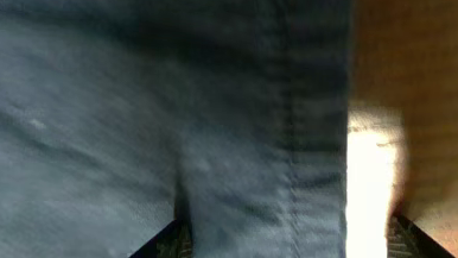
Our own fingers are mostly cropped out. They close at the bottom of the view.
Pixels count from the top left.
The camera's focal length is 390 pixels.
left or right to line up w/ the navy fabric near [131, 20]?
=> left
